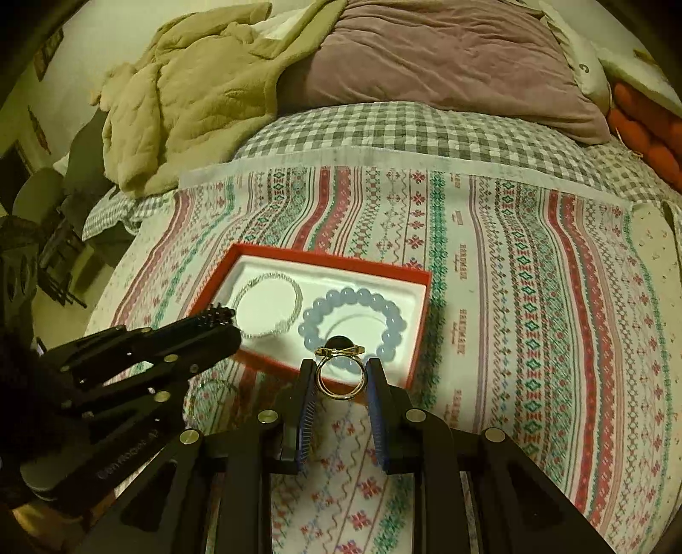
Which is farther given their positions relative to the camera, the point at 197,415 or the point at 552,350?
the point at 197,415

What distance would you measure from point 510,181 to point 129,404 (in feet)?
1.272

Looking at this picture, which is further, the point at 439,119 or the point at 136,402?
the point at 439,119

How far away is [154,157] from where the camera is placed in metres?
0.453

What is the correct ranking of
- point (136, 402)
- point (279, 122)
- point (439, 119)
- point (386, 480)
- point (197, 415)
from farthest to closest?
point (279, 122) > point (439, 119) > point (197, 415) > point (386, 480) > point (136, 402)

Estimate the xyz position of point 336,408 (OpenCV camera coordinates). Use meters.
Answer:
(-0.004, 0.083, 0.191)

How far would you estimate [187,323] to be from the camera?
0.140 metres

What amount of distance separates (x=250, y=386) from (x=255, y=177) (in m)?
0.293

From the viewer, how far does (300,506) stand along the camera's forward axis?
151 millimetres

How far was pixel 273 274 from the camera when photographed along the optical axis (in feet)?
0.734

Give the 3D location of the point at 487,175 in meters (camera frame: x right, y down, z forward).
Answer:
(0.180, -0.155, 0.263)

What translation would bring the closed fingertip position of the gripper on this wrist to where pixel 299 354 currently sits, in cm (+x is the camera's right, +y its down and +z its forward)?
(-3.1, 0.2, 5.2)

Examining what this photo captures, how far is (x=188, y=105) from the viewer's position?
45.7 centimetres

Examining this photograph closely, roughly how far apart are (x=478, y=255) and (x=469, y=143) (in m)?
0.196

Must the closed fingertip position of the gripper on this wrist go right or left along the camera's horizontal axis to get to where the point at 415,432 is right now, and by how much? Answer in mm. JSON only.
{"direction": "right", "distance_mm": 22}

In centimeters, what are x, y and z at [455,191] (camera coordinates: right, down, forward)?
(13.8, -13.2, 28.1)

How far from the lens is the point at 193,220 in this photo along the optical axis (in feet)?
1.292

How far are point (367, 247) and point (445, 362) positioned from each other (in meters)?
0.138

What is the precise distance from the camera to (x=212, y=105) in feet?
1.369

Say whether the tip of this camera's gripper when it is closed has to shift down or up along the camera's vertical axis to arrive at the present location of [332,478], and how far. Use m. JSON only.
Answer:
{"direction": "down", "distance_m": 0.095}

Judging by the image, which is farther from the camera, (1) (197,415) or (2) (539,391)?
(1) (197,415)

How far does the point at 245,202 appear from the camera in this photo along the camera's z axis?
36.1 centimetres

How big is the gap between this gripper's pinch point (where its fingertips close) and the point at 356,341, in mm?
53

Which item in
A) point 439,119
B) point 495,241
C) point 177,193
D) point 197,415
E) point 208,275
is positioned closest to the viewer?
point 197,415

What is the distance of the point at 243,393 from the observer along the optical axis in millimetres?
209

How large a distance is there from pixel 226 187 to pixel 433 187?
31.0 cm

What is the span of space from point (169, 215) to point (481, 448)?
56.3cm
